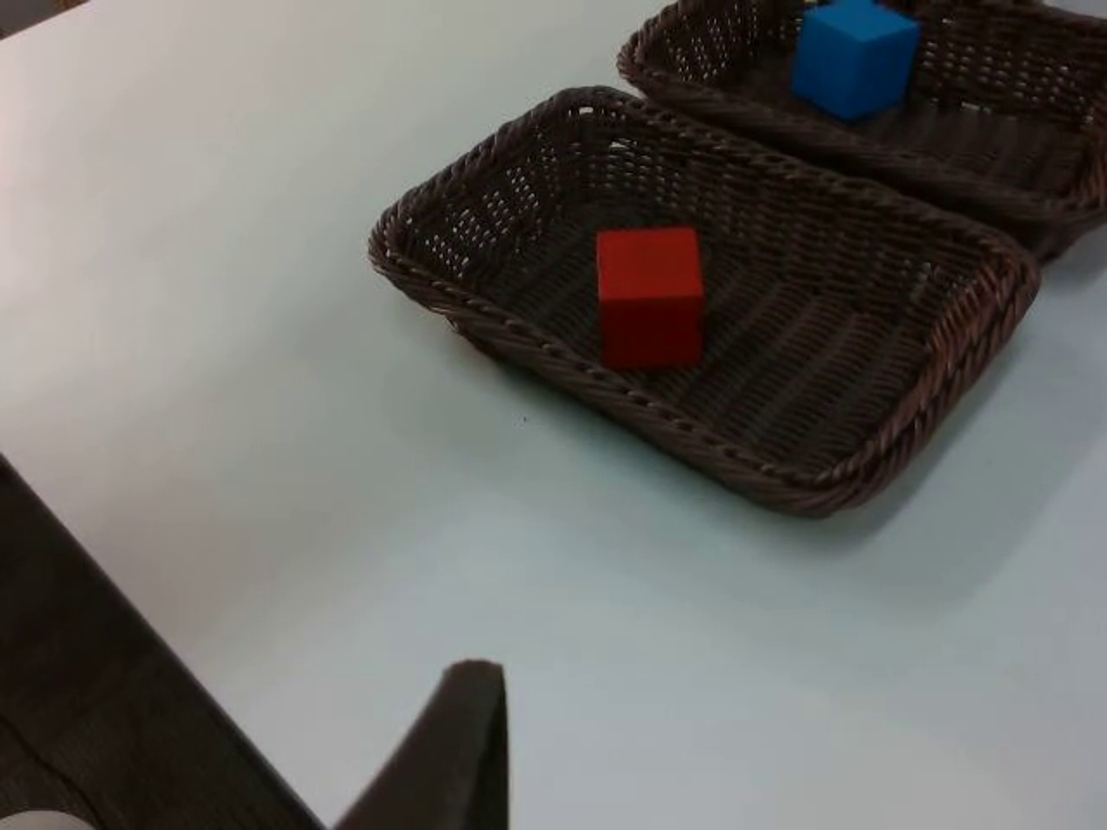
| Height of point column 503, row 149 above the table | 6 cm |
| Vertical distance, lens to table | 39 cm |
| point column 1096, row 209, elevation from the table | 7 cm |
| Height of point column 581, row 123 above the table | 5 cm |
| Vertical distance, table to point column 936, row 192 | 6 cm |
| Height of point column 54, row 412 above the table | 0 cm |
